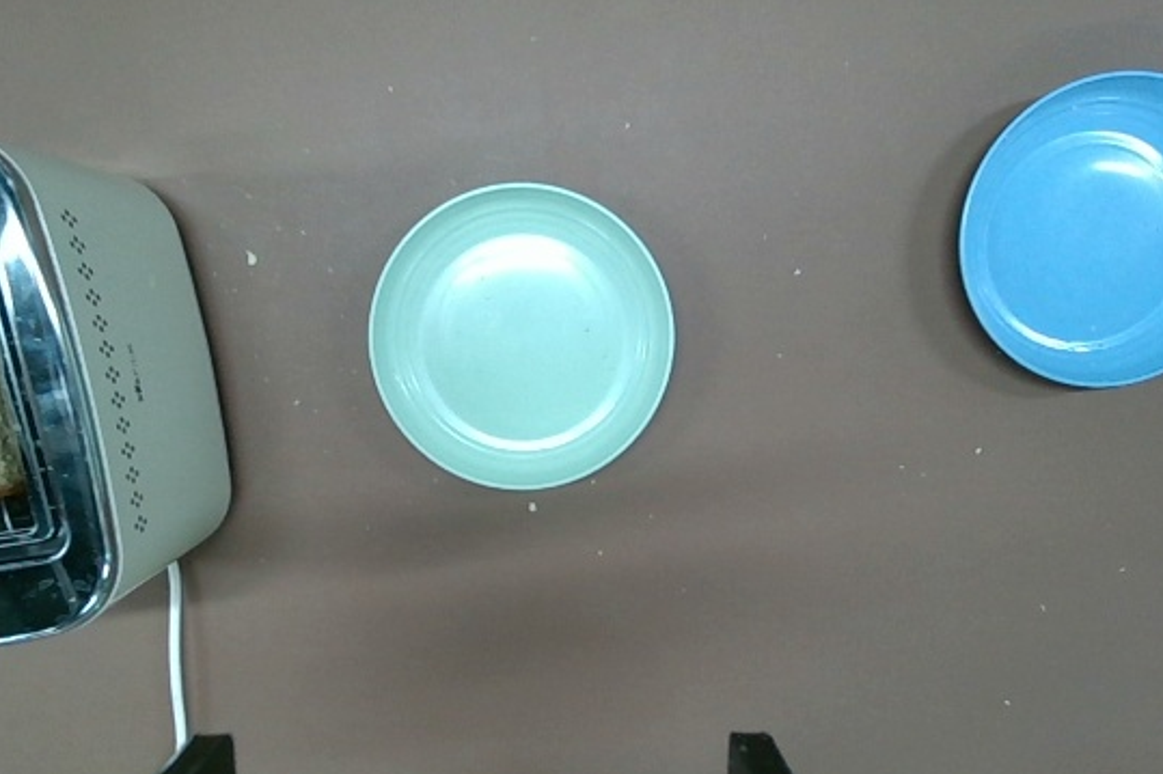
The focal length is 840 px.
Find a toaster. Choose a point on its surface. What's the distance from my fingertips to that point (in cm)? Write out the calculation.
Where the fingertips would meet: at (486, 751), depth: about 16.4 cm
Toaster: at (67, 253), depth: about 40.4 cm
Ahead = object depth - fingertip depth = 40.4 - 16.4 = 24.0 cm
Right of the fingertips: about -21.9 cm
Down from the fingertips: about -15.1 cm
Distance = sqrt(ahead^2 + right^2 + down^2) = sqrt(24.0^2 + (-21.9)^2 + (-15.1)^2) = 35.8 cm
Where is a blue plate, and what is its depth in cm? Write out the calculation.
Location: (1095, 199)
Edge pixels: (1090, 78), (1090, 384)
Apparent span = 384 - 78 = 306 px
Real span: about 19.3 cm
Distance from the camera = focal length * real span / apparent span = 840 * 19.3 / 306 = 53.0 cm
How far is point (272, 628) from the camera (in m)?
0.602
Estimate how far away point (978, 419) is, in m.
0.573
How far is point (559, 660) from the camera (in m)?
0.604
